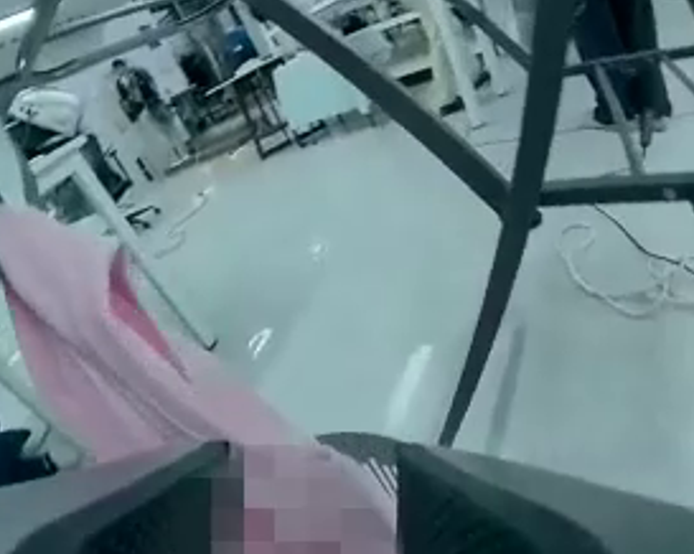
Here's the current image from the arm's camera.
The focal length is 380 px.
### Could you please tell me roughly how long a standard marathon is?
A standard marathon is about 42.2 kilometres, or 26.2 miles, long.

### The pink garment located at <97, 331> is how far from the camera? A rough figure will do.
132 millimetres

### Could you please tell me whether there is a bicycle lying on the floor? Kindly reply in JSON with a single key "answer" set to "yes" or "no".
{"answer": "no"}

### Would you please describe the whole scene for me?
The view is tilted and looks across a room with a pale, shiny floor, with tables and assorted equipment in the background. Pink fabric hangs on the left and reaches down toward the dark gripper jaws at the bottom, where part of the image is pixelated. Dark metal bars cross the right side, and cords lie on the floor beyond them.

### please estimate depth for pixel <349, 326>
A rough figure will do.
1070 millimetres

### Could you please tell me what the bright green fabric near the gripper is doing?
The fabric near the gripper is actually pink, and it drapes down from the left toward the jaws.

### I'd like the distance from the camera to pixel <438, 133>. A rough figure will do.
245 millimetres

